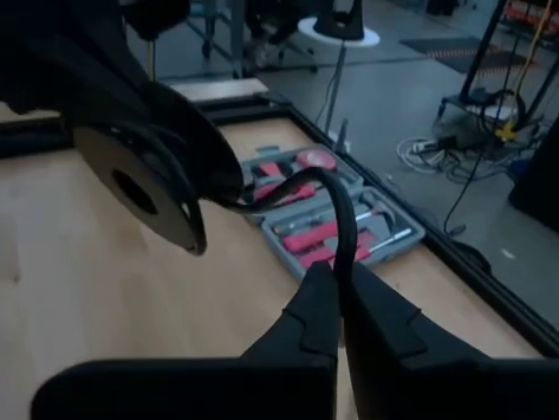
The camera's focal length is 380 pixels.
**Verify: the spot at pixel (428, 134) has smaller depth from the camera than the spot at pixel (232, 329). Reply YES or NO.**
NO

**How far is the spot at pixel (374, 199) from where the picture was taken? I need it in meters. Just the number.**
0.579

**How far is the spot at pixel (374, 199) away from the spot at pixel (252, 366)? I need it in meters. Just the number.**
0.565

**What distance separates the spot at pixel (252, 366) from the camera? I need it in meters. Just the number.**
0.035

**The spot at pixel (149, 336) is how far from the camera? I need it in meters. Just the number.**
0.391

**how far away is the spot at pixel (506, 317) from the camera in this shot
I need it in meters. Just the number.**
0.454

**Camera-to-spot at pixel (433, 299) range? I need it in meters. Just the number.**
0.467

